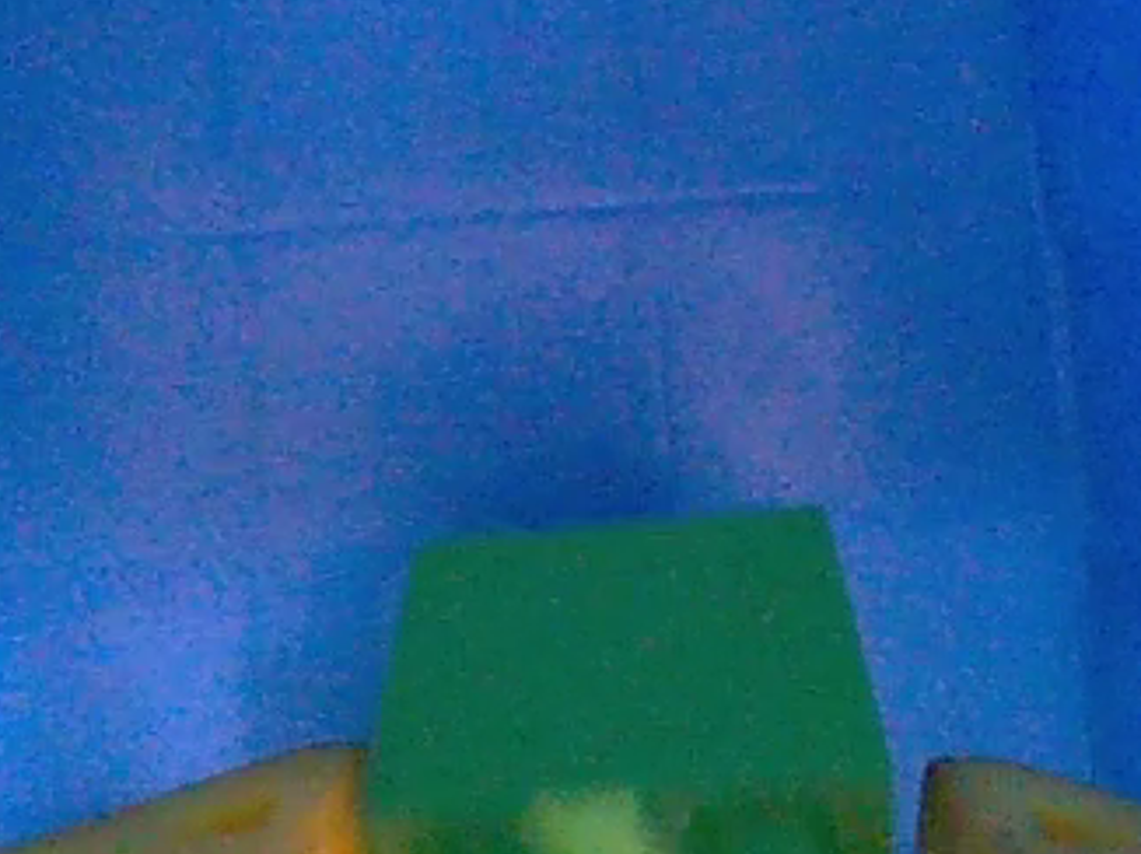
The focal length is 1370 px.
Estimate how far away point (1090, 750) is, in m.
0.138
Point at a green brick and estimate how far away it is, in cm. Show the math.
Position in the image: (628, 764)
Endpoints: (370, 807), (879, 736)
Size in the image = √((879 - 370)² + (807 - 736)²) = 514 px
Actual size ≈ 3.1 cm
Distance from the camera = focal length × actual size / size in the image = 1370 × 3.1 / 514 = 8.3 cm
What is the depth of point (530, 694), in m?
0.090
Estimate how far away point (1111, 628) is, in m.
0.134
